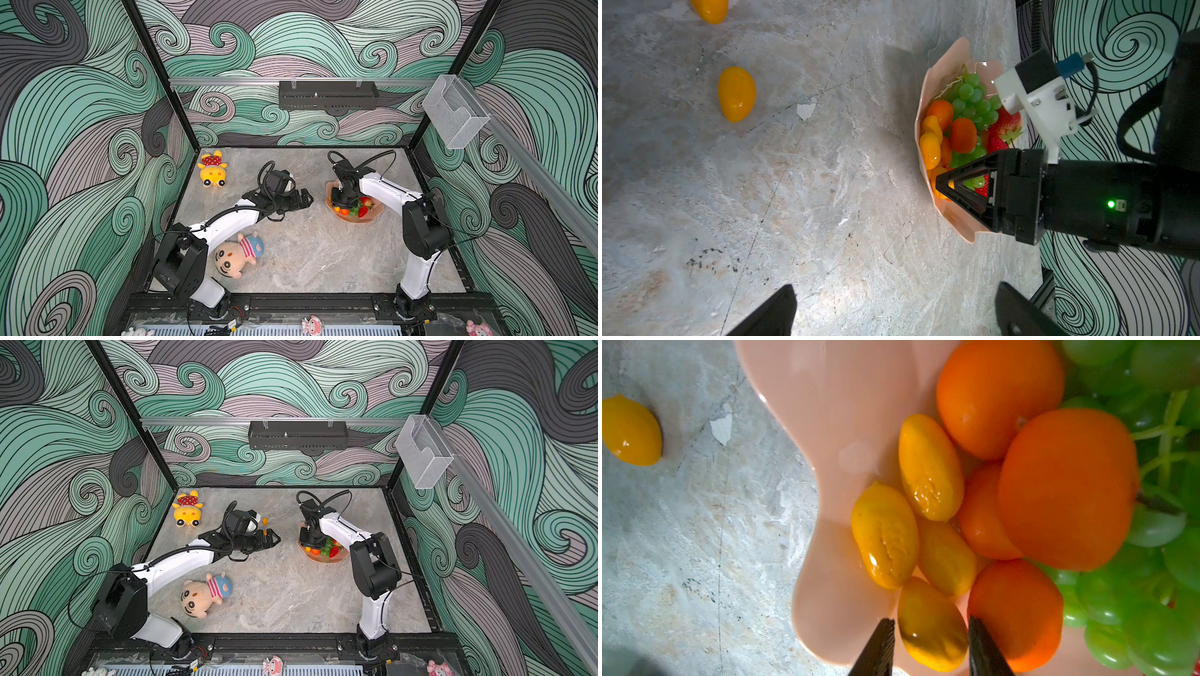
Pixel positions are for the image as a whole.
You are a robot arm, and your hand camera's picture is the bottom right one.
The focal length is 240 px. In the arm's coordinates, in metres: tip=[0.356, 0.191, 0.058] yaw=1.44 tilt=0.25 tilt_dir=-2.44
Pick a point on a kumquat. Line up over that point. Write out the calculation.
Kumquat: at (929, 637)
Spot straight below the gripper: (926, 631)
Gap right in the image ≈ 0.002 m
Gap up in the image ≈ 0.001 m
Image right, in the arm's axes = (cos(yaw), sin(yaw)) = (cos(1.44), sin(1.44)) = (0.130, 0.991)
Image up, in the arm's axes = (-sin(yaw), cos(yaw)) = (-0.991, 0.130)
Move = gap right × image right + gap up × image up = 0.002 × (0.130, 0.991) + 0.001 × (-0.991, 0.130) = (-0.001, 0.002) m
New position = tip + move = (0.356, 0.191) + (-0.001, 0.002) = (0.355, 0.193) m
Length of the move = √((-0.001)² + 0.002²) = 0.002 m
Lined up before moving (within 0.02 m)? 0.002 < 0.02, so yes
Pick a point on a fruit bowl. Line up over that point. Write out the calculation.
Fruit bowl: at (831, 362)
Spot straight below the gripper: (926, 631)
Gap right in the image ≈ -0.030 m
Gap up in the image ≈ 0.092 m
Image right, in the arm's axes = (cos(yaw), sin(yaw)) = (cos(1.44), sin(1.44)) = (0.130, 0.991)
Image up, in the arm's axes = (-sin(yaw), cos(yaw)) = (-0.991, 0.130)
Move = gap right × image right + gap up × image up = -0.030 × (0.130, 0.991) + 0.092 × (-0.991, 0.130) = (-0.095, -0.018) m
New position = tip + move = (0.356, 0.191) + (-0.095, -0.018) = (0.261, 0.173) m
Length of the move = √((-0.095)² + (-0.018)²) = 0.097 m
Lined up before moving (within 0.02 m)? 0.097 ≥ 0.02, so no
